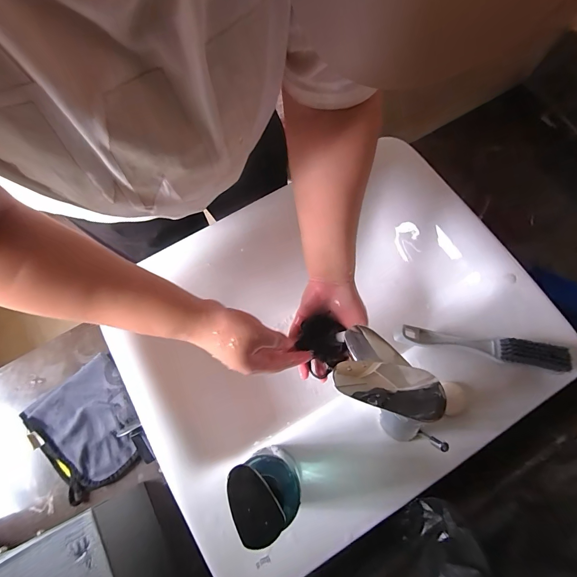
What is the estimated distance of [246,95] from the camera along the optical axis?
0.244 metres

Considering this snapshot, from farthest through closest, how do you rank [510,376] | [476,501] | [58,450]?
[58,450]
[510,376]
[476,501]

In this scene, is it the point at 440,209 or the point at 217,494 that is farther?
the point at 440,209

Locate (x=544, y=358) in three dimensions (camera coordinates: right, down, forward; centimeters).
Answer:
(31.4, 8.7, 41.1)

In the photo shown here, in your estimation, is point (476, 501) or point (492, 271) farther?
point (492, 271)

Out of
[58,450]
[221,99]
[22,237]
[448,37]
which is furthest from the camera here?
[448,37]

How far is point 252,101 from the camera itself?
255 mm

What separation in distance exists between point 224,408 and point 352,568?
9.30 inches

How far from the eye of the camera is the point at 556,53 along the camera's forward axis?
651 millimetres

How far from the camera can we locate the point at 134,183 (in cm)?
25.3

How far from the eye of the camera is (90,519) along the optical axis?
34.7 cm

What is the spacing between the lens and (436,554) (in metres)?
0.311

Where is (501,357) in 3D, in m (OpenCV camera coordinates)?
(0.267, 0.086, 0.420)

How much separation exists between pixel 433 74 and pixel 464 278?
1.875 ft

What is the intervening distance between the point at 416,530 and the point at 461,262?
361mm

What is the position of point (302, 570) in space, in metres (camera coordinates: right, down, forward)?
(0.015, 0.306, 0.357)

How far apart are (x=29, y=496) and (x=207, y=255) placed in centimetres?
198.0

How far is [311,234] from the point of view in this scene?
41.2 cm

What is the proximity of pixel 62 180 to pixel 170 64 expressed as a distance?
0.105 meters

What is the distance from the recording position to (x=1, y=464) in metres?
1.649

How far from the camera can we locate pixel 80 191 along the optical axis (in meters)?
0.243

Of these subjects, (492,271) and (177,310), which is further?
(492,271)

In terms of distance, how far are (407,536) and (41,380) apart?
0.568 metres
